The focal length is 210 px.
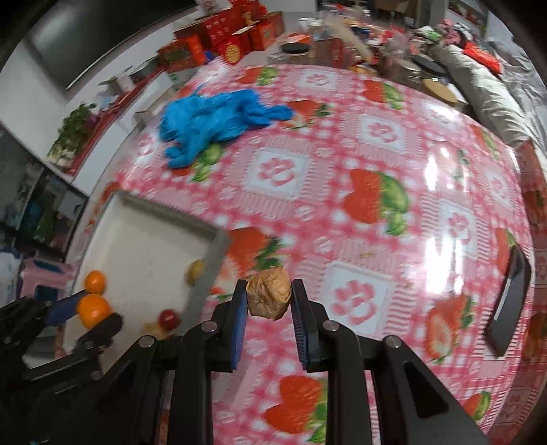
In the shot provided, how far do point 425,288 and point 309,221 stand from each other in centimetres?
15.1

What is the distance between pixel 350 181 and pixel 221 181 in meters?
0.161

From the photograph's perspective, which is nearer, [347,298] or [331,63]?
[347,298]

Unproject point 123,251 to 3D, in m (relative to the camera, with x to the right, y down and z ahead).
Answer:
(-0.204, 0.025, 0.245)

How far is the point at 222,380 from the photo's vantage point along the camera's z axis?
0.176m

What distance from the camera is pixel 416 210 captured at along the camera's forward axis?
0.673 ft

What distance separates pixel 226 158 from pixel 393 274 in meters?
0.254

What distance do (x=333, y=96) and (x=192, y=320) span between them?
39.2cm

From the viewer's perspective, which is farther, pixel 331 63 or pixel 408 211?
pixel 331 63

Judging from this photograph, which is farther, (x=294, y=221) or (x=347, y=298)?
(x=294, y=221)

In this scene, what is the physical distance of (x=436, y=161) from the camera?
222 mm

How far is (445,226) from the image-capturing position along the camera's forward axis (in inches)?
7.51

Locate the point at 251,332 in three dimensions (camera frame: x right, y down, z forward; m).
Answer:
(-0.017, 0.098, 0.192)

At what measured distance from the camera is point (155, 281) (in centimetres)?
22.3

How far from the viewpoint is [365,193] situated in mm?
224

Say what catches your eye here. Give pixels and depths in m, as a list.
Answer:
- desk (376, 192): 0.222 m
- walnut (268, 297): 0.107 m

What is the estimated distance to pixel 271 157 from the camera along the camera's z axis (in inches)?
10.36

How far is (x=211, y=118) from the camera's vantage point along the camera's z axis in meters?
0.257
